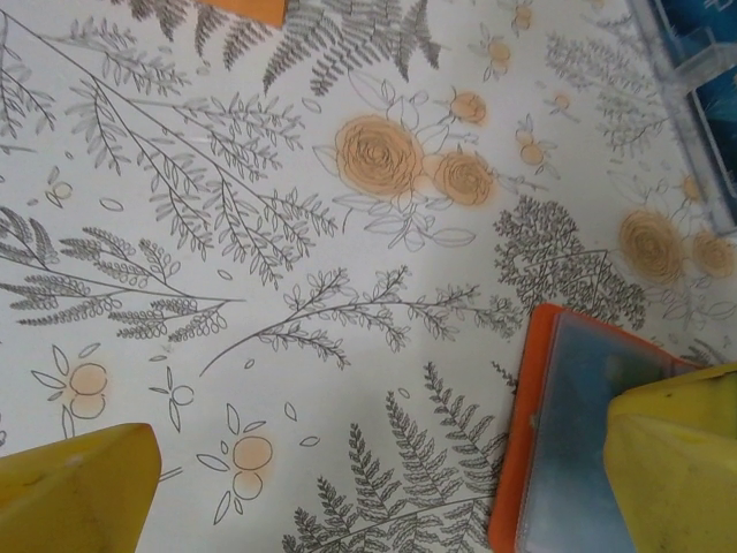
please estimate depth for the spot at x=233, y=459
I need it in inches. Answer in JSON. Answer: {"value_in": 5.9}
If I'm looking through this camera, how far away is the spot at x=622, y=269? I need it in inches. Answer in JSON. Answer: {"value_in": 8.6}
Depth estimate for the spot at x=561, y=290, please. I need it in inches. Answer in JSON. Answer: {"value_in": 8.0}
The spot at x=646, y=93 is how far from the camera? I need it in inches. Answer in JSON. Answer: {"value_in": 10.2}
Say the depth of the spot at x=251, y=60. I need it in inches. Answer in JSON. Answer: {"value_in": 7.6}
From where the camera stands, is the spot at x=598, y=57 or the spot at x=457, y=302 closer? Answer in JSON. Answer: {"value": "spot at x=457, y=302"}
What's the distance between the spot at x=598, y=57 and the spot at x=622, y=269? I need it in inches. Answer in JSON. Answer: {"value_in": 5.1}
